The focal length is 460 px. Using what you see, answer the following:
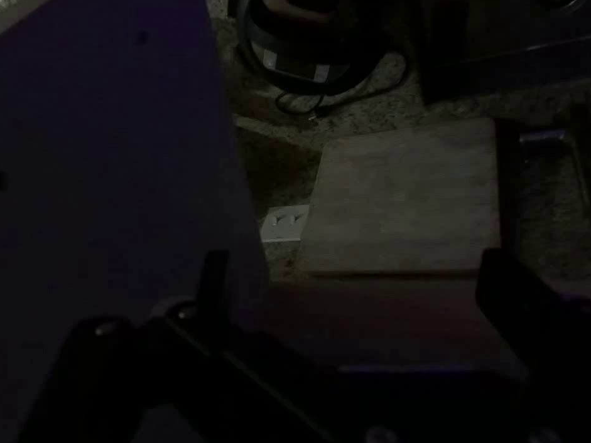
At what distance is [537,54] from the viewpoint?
1.01m

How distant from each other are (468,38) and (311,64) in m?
0.52

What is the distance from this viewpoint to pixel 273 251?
1.04m

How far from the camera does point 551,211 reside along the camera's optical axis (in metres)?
0.87

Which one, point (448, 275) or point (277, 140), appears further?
point (277, 140)

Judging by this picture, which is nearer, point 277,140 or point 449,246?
point 449,246

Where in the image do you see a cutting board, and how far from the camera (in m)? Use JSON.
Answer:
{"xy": [400, 197], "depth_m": 0.951}

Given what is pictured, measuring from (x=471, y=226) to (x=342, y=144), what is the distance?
0.39 m

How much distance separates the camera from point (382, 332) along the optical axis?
1.581 feet

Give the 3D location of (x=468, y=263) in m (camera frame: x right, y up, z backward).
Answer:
(0.296, -0.073, -0.805)

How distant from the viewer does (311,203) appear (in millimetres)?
1037

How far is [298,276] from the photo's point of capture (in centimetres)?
94.6

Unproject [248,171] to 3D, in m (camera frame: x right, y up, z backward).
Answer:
(-0.134, 0.142, -1.299)

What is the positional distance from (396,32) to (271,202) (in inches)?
19.07

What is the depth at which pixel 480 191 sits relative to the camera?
35.15 inches

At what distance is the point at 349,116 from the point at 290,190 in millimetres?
234

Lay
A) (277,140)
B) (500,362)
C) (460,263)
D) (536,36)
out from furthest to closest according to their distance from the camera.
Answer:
(277,140) > (536,36) > (460,263) > (500,362)

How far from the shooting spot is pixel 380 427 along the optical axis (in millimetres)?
71
